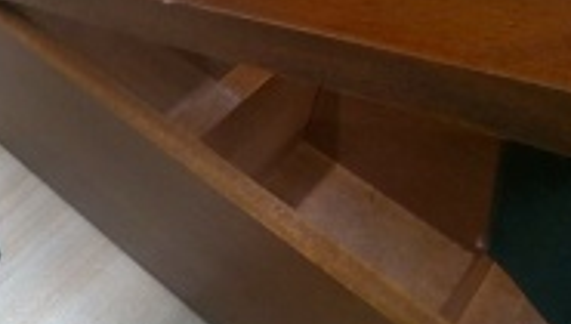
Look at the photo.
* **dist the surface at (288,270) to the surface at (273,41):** 2.0 inches
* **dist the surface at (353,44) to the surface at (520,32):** 0.8 inches
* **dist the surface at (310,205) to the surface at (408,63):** 4.3 inches
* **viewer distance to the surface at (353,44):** 3.5 inches
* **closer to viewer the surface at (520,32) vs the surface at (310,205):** the surface at (520,32)
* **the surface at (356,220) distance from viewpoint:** 7.6 inches
